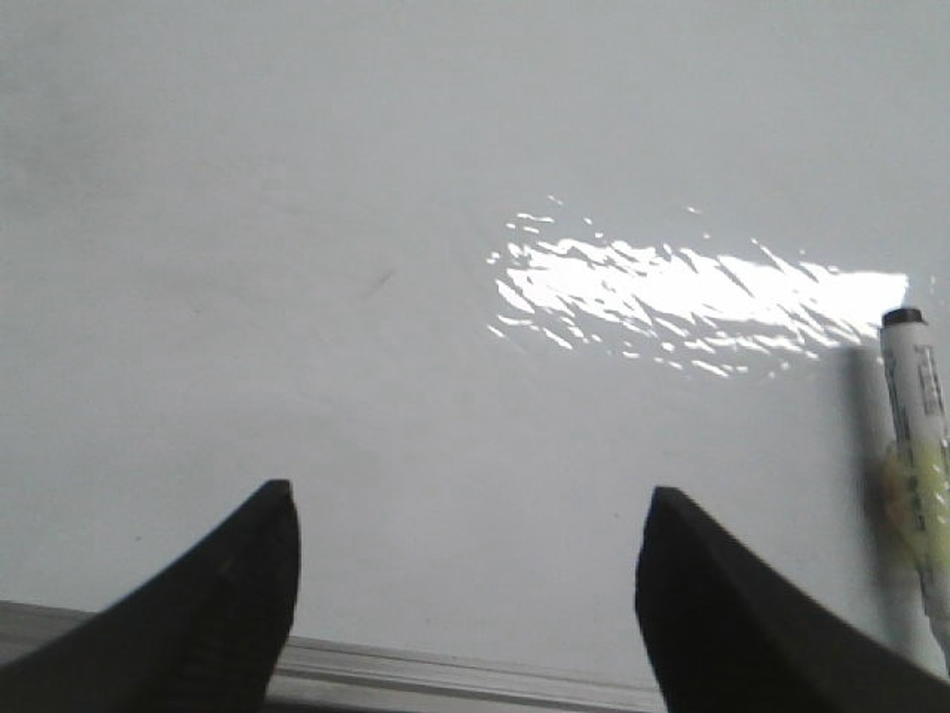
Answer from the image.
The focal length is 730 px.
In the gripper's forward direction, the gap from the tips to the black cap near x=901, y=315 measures 15.1 centimetres.
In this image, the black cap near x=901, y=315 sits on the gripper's right.
